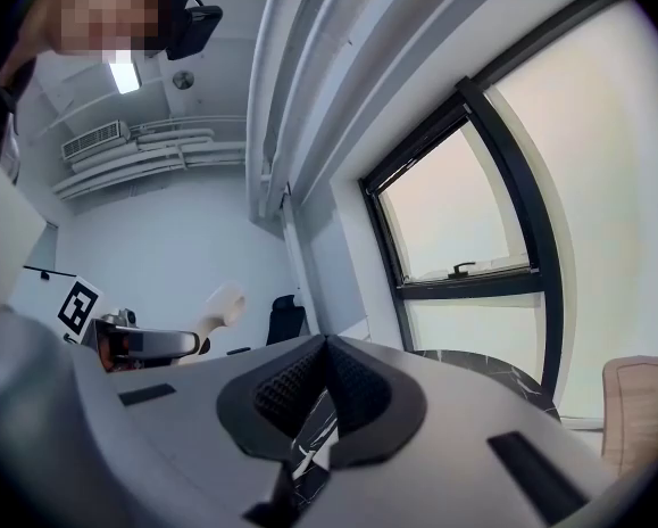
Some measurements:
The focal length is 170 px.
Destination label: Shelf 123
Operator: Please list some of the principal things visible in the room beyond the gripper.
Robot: Window, overhead pipes, ceiling light, dark chair
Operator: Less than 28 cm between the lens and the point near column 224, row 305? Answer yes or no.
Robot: Yes.
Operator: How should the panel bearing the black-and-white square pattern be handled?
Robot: Hold it by its edges so that the printed pattern is neither covered nor scratched.
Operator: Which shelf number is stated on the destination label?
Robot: Shelf 123
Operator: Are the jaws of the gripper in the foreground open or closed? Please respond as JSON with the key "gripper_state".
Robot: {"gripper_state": "closed"}
